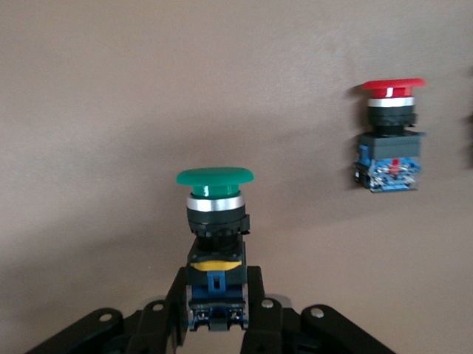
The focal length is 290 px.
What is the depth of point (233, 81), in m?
0.22
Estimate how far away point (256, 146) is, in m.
0.23
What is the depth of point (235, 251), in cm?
13.0
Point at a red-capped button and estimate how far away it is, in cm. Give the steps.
Position in the image: (385, 88)
Endpoints: (393, 80), (394, 97)
Size in the image = √((394 − 393)² + (97 − 80)²) = 17 px
Real size ≈ 1.2 cm
Distance = focal length × real size / size in the image = 290 × 1.2 / 17 = 20.5 cm
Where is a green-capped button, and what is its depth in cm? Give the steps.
Position in the image: (212, 182)
Endpoints: (183, 184), (249, 181)
Size in the image = √((249 − 183)² + (184 − 181)²) = 66 px
Real size ≈ 3.2 cm
Distance = focal length × real size / size in the image = 290 × 3.2 / 66 = 14.1 cm
